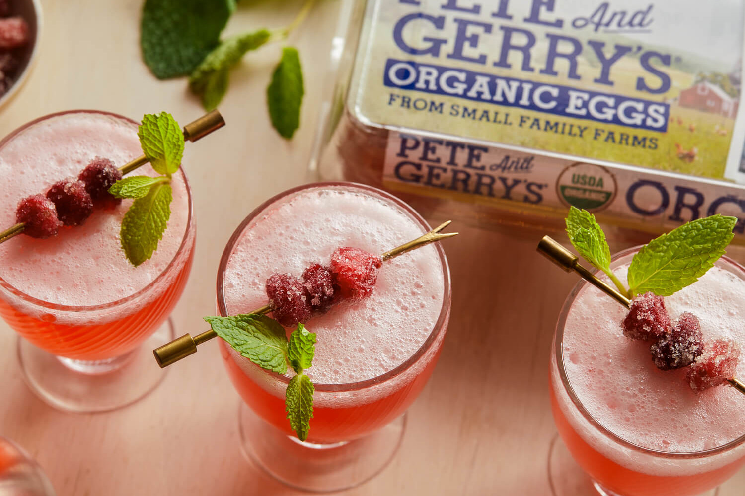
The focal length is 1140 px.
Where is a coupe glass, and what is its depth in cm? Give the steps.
Location: (337, 408)
Endpoints: (306, 488), (382, 191)
Size in the image = √((382 - 306)² + (488 - 191)²) = 307 px
Actual size ≈ 11.7 cm
Depth = focal length × actual size / size in the image = 1140 × 11.7 / 307 = 43.4 cm
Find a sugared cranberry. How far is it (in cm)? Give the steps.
Location: (679, 344)
Endpoints: (658, 368), (698, 319)
Size in the image = √((698 - 658)² + (368 - 319)²) = 63 px
Actual size ≈ 2.2 cm
Depth = focal length × actual size / size in the image = 1140 × 2.2 / 63 = 39.8 cm
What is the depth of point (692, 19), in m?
0.495
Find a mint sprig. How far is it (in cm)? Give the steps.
Location: (657, 254)
Endpoints: (575, 248), (722, 253)
Size in the image = √((722 - 575)² + (253 - 248)²) = 147 px
Actual size ≈ 5.4 cm
Depth = focal length × actual size / size in the image = 1140 × 5.4 / 147 = 41.9 cm
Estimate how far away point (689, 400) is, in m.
0.410
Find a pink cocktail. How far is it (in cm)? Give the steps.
Location: (347, 335)
Endpoints: (329, 489), (342, 183)
Size in the image = √((342 - 329)² + (489 - 183)²) = 306 px
Actual size ≈ 11.4 cm
Depth = focal length × actual size / size in the image = 1140 × 11.4 / 306 = 42.5 cm
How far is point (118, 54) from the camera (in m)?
0.550
